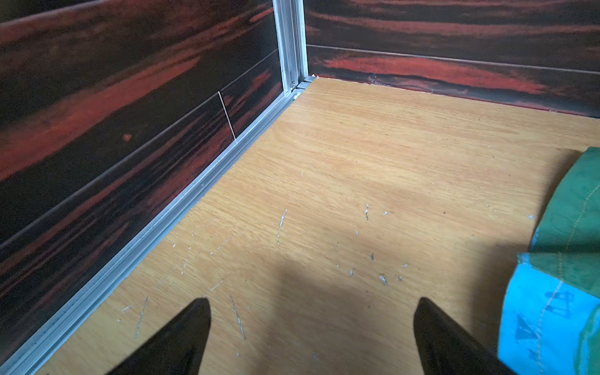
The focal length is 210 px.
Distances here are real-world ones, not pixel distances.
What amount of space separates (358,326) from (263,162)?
7.60 inches

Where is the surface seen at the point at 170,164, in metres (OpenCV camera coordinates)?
(-0.182, -0.033, 0.274)

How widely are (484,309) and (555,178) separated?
0.575 feet

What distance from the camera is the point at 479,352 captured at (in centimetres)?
6.2

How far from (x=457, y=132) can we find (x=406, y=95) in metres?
0.104

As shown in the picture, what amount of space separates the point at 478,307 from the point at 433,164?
0.142 m

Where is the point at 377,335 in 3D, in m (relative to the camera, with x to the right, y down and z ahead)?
(0.048, 0.093, 0.146)

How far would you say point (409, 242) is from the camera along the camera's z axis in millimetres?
187

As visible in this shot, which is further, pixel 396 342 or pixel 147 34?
pixel 147 34

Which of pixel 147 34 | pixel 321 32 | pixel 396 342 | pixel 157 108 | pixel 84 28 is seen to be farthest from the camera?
pixel 321 32

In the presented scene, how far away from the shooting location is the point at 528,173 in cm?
22.6

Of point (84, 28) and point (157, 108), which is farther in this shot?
point (157, 108)

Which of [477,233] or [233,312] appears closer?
[233,312]

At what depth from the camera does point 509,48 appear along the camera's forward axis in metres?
0.290

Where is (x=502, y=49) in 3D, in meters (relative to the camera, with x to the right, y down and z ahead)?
(0.270, -0.187, 0.294)

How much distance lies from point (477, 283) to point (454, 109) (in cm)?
24.6

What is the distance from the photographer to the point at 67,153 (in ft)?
0.609

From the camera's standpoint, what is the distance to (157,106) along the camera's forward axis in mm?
241

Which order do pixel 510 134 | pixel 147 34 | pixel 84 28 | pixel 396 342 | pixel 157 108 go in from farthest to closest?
pixel 510 134, pixel 157 108, pixel 147 34, pixel 84 28, pixel 396 342

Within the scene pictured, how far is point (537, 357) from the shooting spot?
12.0cm

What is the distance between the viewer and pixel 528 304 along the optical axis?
13.0cm

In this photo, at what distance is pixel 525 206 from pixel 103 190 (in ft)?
1.384

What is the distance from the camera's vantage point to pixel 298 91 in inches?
16.28
